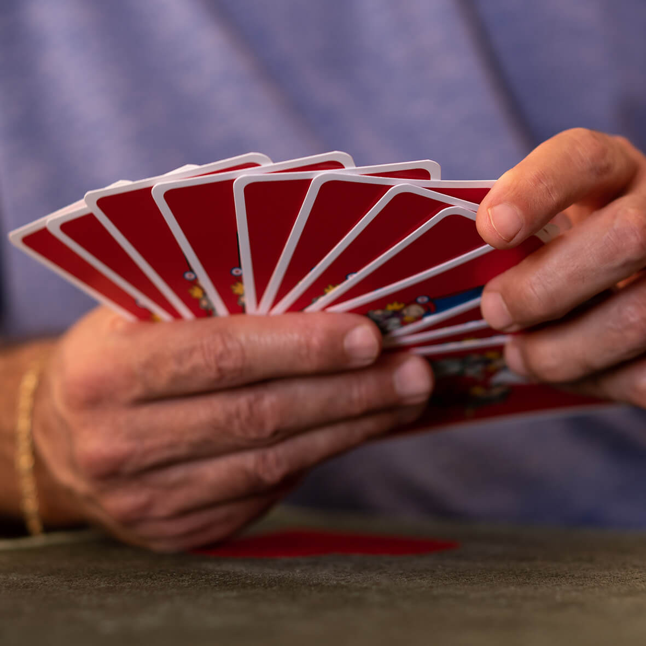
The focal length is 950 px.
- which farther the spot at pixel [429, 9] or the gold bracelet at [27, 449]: the spot at pixel [429, 9]
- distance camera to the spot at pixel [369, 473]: 0.420 meters
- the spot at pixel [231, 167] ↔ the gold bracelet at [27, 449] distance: 0.147 meters
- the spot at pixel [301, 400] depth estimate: 0.279 meters
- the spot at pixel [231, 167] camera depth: 0.238 meters
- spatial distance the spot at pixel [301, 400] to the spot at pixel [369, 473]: 0.150 meters
